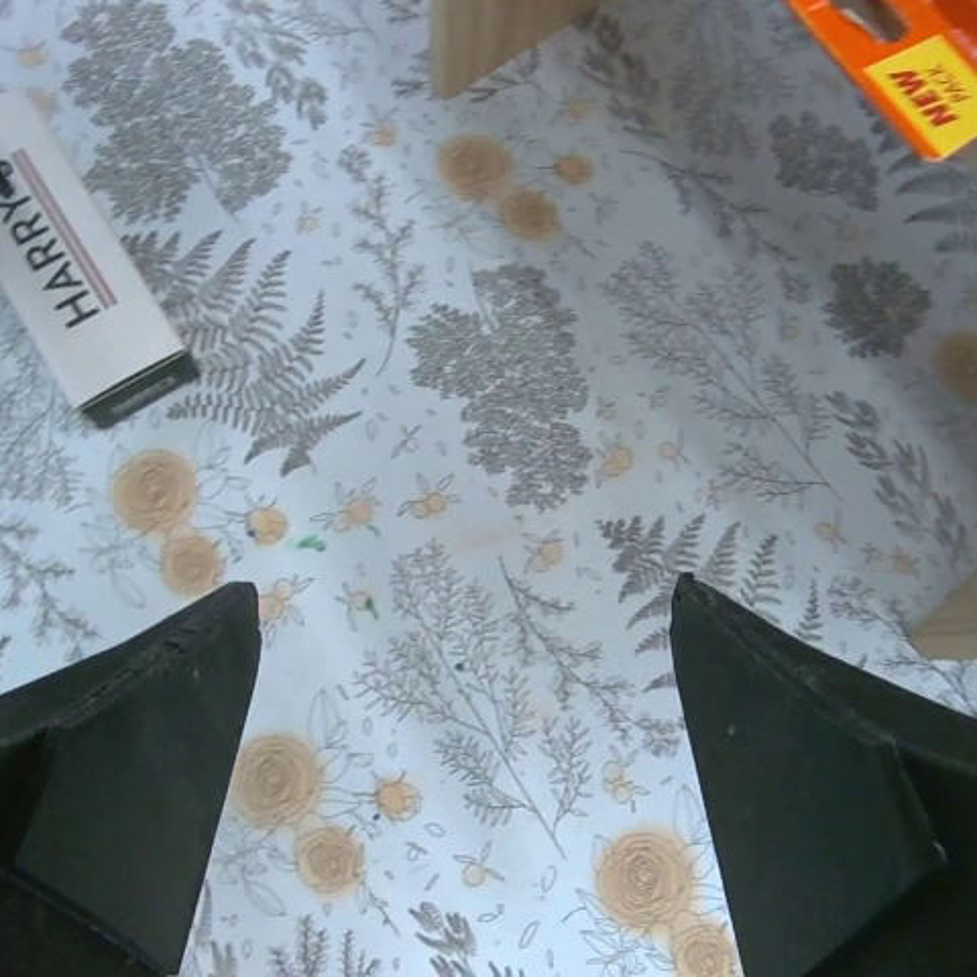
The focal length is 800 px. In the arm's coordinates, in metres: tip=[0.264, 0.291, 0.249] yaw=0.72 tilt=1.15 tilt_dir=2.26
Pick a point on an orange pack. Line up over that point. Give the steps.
Orange pack: at (953, 70)
Where the gripper would land: (432, 672)
Offset right in the picture ≈ 0.114 m
Offset up in the picture ≈ 0.125 m
Picture right, in the arm's axes = (cos(yaw), sin(yaw)) = (cos(0.72), sin(0.72)) = (0.752, 0.659)
Picture up, in the arm's axes = (-sin(yaw), cos(yaw)) = (-0.659, 0.752)
Move = offset right × picture right + offset up × picture up = 0.114 × (0.752, 0.659) + 0.125 × (-0.659, 0.752) = (0.003, 0.169) m
Target = tip + move = (0.264, 0.291) + (0.003, 0.169) = (0.267, 0.460) m
Length of the move = √(0.003² + 0.169²) = 0.169 m
Lined up already (within 0.02 m)? 0.169 ≥ 0.02, so no
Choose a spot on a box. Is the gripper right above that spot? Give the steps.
Box: at (112, 351)
Where the gripper would land: (432, 672)
Offset right in the picture ≈ -0.149 m
Offset up in the picture ≈ 0.137 m
Picture right, in the arm's axes = (cos(yaw), sin(yaw)) = (cos(0.72), sin(0.72)) = (0.752, 0.659)
Picture up, in the arm's axes = (-sin(yaw), cos(yaw)) = (-0.659, 0.752)
Move = offset right × picture right + offset up × picture up = -0.149 × (0.752, 0.659) + 0.137 × (-0.659, 0.752) = (-0.202, 0.005) m
Target = tip + move = (0.264, 0.291) + (-0.202, 0.005) = (0.062, 0.296) m
Length of the move = √((-0.202)² + 0.005²) = 0.202 m
Lined up (within 0.02 m)? 0.202 ≥ 0.02, so no
